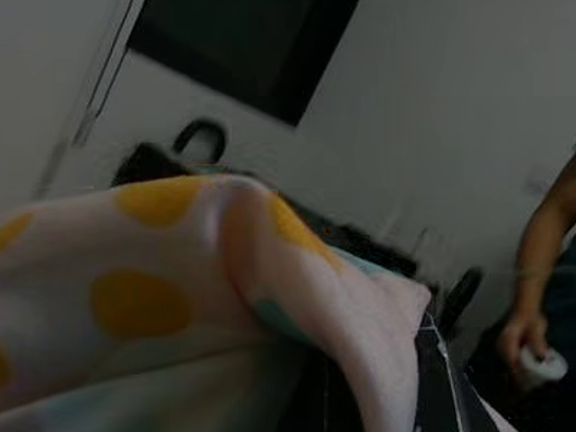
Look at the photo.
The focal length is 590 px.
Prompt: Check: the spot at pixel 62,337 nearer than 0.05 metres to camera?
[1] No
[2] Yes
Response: 1

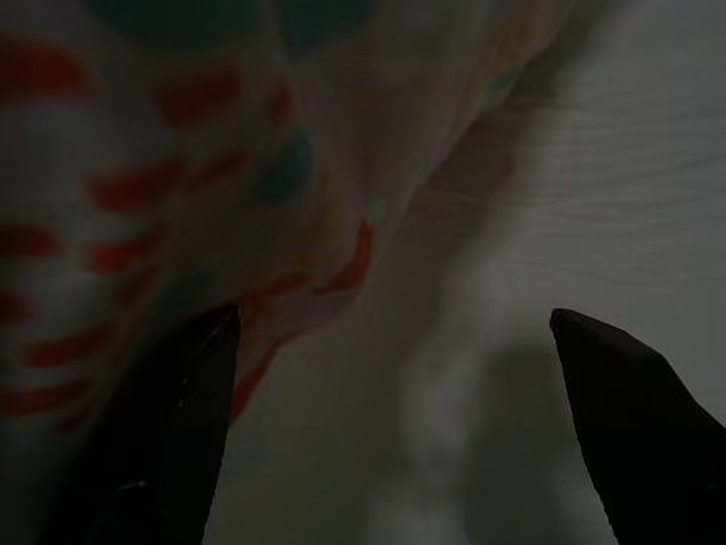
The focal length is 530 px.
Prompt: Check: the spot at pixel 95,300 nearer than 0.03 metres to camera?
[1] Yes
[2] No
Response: 2

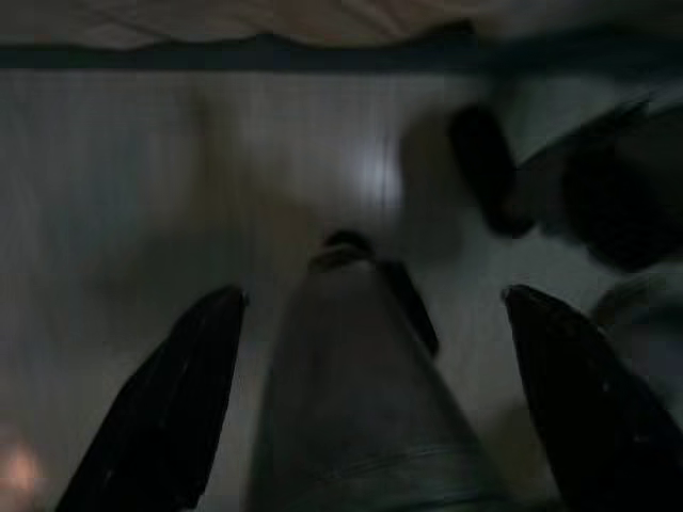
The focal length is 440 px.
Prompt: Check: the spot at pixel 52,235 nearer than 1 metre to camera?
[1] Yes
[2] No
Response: 1

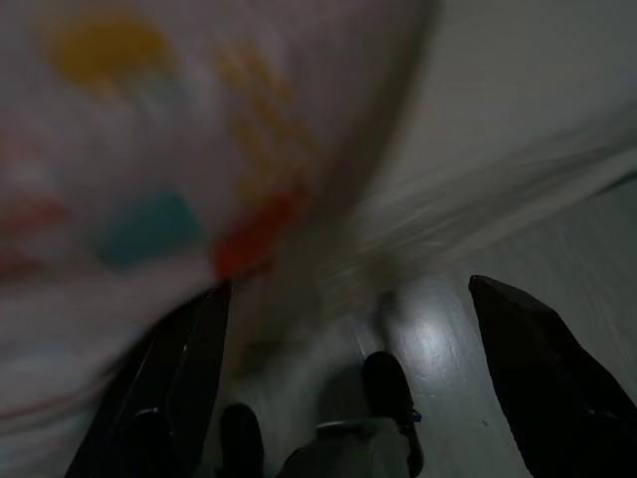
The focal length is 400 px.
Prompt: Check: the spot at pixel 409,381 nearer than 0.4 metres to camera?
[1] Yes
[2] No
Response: 2

